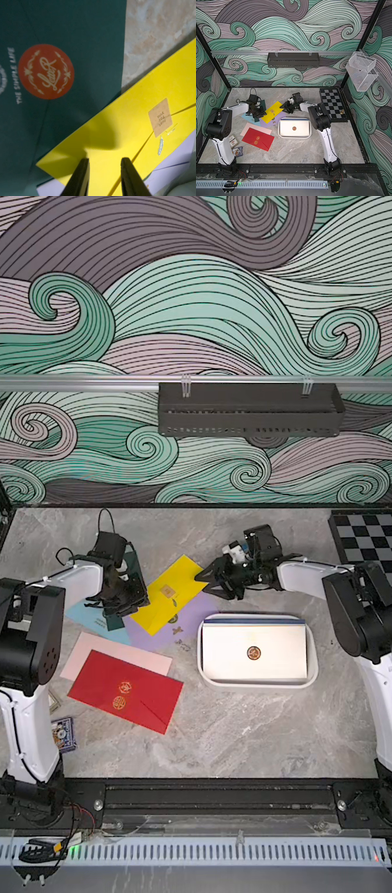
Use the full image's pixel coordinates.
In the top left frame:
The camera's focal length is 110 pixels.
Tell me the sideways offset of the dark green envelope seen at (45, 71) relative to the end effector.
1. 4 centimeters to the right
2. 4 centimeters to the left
2
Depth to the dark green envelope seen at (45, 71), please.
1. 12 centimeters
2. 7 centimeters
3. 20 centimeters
2
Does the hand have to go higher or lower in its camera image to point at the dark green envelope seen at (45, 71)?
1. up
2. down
1
